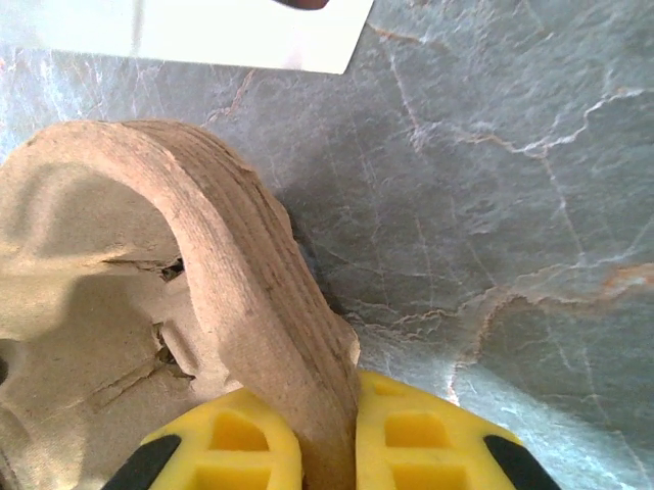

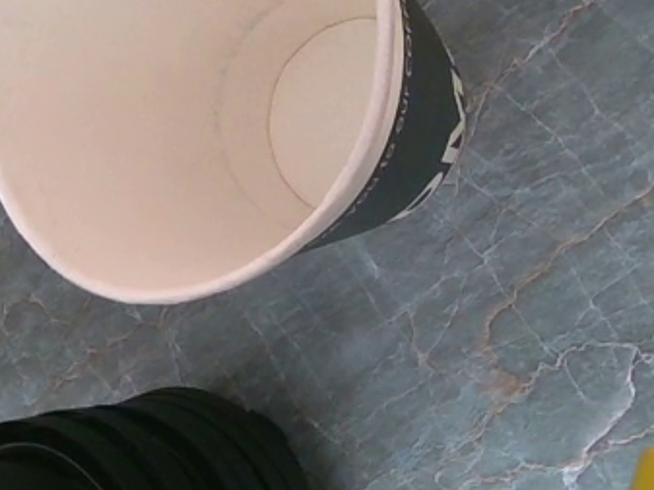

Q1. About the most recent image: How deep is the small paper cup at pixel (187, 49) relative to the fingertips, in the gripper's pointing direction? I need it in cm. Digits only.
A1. 11.9

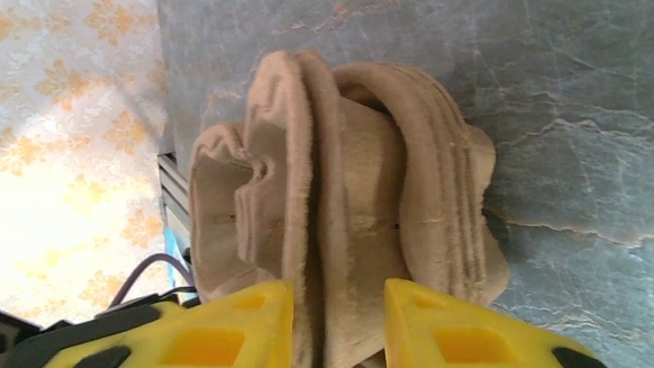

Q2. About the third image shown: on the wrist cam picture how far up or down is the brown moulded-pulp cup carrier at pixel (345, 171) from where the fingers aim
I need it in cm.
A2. up: 1.8

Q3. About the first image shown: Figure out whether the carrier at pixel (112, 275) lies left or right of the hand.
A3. left

